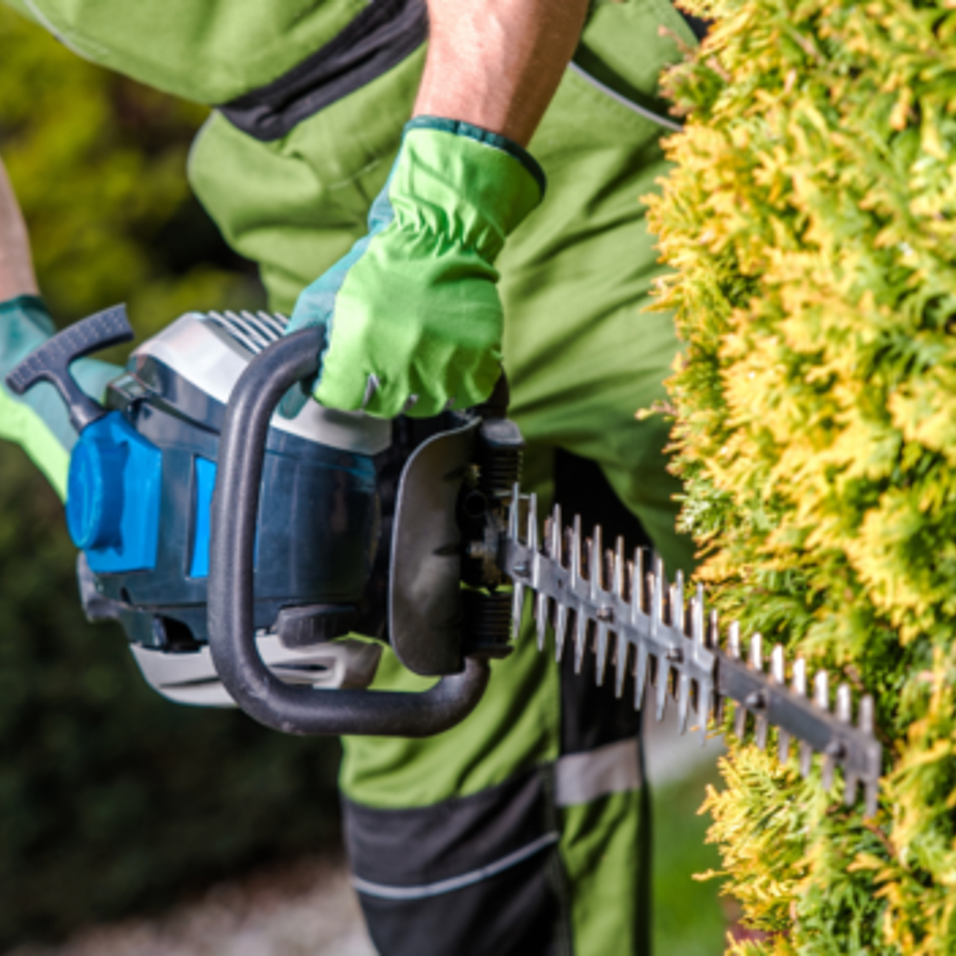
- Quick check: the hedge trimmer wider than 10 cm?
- yes
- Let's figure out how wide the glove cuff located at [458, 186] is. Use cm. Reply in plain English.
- A gripper closing on the glove cuff located at [458, 186] needs an opening of about 10.6 cm.
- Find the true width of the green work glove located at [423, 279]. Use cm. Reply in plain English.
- The real-world width of the green work glove located at [423, 279] is close to 11.4 cm.
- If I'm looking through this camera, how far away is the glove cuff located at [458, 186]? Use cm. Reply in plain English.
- The glove cuff located at [458, 186] has a depth from the camera of 118.6 cm.
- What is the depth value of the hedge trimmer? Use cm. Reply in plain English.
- The hedge trimmer has a depth from the camera of 123.9 cm.
